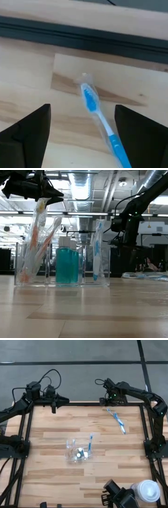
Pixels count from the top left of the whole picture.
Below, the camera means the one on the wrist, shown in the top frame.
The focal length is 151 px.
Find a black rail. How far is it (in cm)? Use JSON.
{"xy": [59, 35], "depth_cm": 14.9}
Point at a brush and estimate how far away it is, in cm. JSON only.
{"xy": [99, 114], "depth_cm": 17.1}
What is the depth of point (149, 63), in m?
0.153
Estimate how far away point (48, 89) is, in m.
0.175
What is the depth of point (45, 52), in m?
0.167
